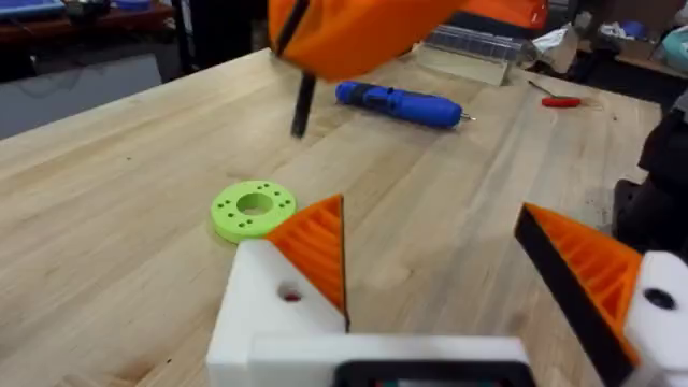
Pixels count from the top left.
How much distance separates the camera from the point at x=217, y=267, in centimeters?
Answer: Close to 37 cm.
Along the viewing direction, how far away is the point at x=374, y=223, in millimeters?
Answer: The camera is 434 mm from the point at x=374, y=223.
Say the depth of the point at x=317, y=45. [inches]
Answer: It's about 4 in away.
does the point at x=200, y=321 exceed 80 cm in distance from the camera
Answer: no
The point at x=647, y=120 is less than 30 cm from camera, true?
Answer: no
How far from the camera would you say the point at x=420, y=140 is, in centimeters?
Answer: Somewhere near 59 cm.
